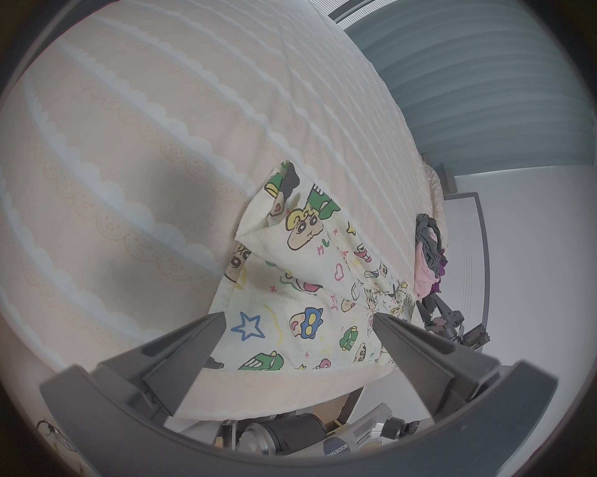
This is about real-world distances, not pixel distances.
What's the distance between point 366,353 and point 313,290?
Answer:
It comes to 24.3 centimetres.
How far back from the lens is point 379,378?
Answer:
About 38.4 centimetres.
Point 313,290 is how far from the camera?
Answer:
I'd say 16.4 centimetres.
